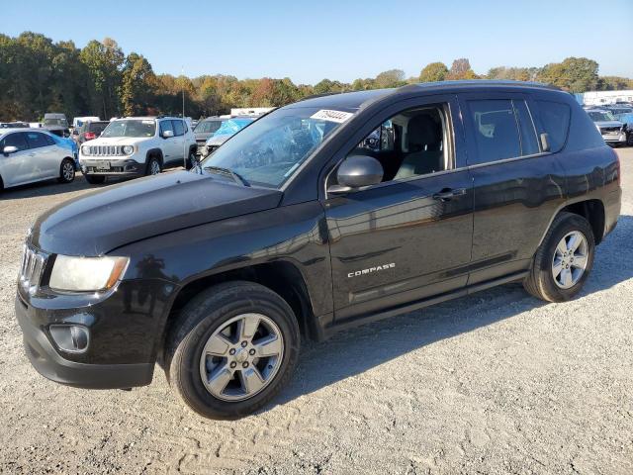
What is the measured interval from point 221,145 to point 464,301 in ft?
8.32

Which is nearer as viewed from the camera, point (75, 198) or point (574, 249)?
point (75, 198)

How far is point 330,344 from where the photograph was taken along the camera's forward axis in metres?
3.94

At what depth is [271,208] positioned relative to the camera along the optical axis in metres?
3.04

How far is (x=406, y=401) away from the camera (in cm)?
315

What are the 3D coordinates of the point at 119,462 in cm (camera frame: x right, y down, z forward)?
(-101, 115, 267)

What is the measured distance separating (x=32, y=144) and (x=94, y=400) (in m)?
12.3

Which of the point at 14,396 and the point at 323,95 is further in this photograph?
the point at 323,95

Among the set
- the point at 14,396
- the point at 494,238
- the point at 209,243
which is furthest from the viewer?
the point at 494,238

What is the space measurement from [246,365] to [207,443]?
461mm

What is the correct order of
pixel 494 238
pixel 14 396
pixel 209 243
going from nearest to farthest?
pixel 209 243 < pixel 14 396 < pixel 494 238

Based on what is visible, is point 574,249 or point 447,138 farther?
point 574,249

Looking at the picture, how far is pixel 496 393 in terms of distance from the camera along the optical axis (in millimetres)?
3207

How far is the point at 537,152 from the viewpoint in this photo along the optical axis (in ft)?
13.9

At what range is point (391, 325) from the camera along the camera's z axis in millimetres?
4234

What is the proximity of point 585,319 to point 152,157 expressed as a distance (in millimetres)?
12293

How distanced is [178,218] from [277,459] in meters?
1.37

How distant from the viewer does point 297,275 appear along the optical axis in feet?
10.3

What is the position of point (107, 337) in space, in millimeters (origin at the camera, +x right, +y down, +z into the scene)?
(-1058, 508, 2646)

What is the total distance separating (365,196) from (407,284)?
704 mm

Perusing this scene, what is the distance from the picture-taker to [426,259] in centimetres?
361

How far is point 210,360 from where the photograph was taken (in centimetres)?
294

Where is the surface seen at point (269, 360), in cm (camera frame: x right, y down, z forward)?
(-28, 73, 312)
